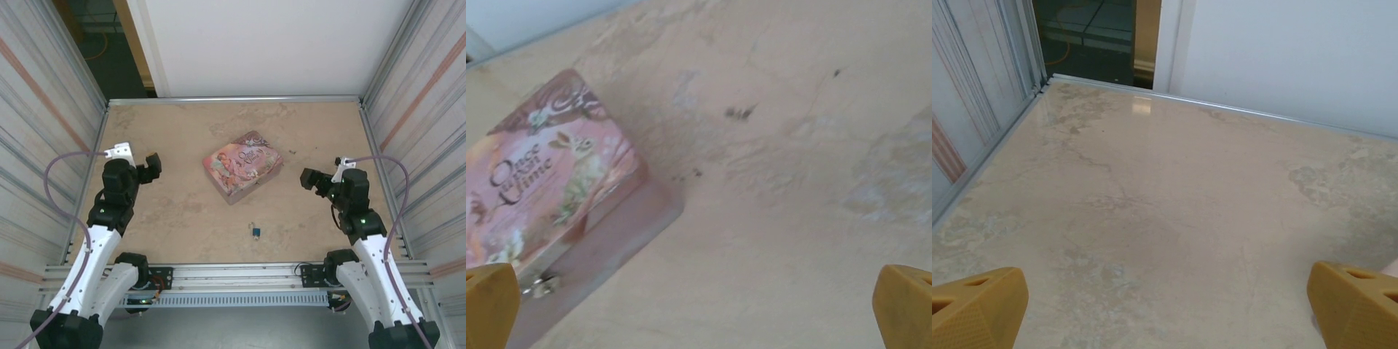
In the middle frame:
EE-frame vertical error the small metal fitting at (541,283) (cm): down: 13
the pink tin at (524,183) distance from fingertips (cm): 25
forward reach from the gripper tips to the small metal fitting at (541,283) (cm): 12
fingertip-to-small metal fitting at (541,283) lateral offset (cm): left: 12
